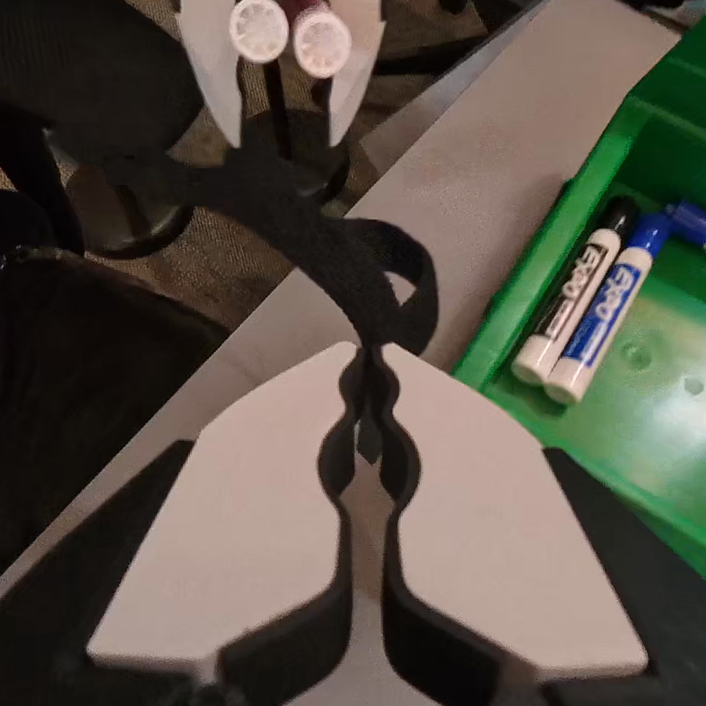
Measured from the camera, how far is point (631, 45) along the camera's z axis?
38.6 centimetres

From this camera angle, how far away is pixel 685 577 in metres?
0.073

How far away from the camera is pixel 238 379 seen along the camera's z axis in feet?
0.980

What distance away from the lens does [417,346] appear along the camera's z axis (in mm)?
162

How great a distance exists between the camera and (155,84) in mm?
319

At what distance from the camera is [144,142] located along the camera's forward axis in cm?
31.0

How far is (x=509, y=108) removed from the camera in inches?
14.41

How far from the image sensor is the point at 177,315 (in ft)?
1.521
